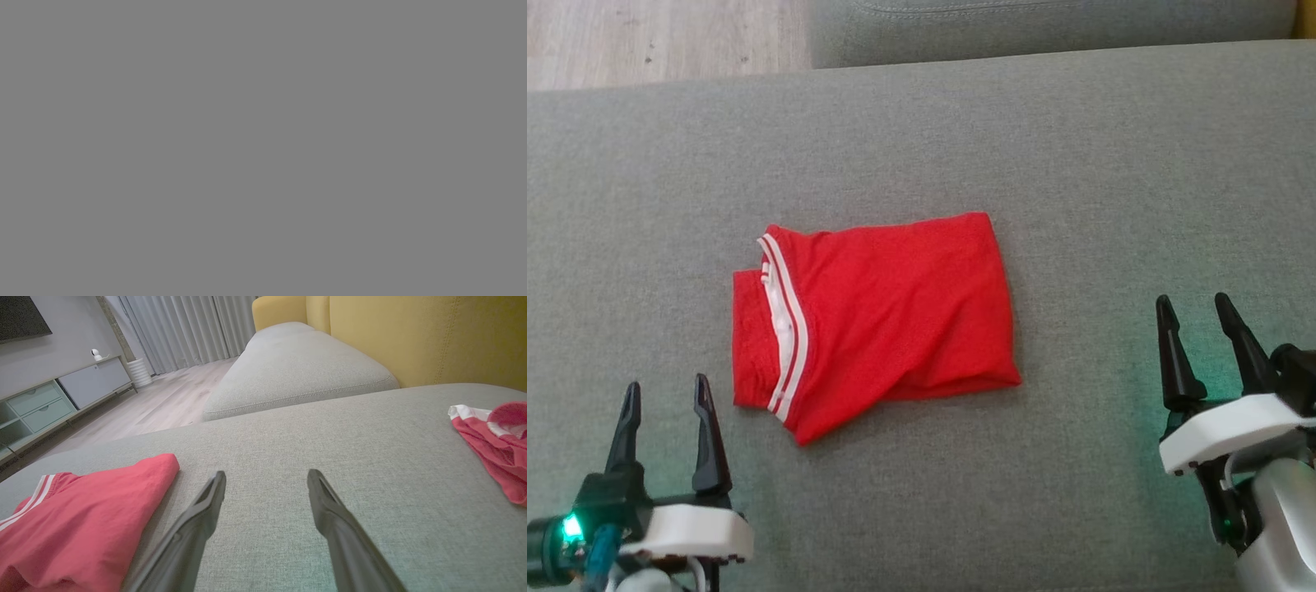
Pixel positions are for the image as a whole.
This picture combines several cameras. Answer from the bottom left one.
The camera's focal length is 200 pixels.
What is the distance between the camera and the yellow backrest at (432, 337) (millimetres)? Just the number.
412

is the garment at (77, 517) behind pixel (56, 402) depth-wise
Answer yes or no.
No

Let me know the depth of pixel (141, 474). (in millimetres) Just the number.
215

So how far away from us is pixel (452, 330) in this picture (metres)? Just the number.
0.378

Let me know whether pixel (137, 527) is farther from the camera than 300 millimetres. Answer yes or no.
No

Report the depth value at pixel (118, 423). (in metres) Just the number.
1.802

